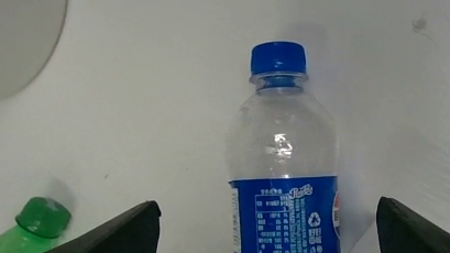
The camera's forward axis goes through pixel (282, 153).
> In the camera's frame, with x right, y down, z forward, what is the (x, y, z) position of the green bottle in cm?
(-17.0, 4.8, 30.6)
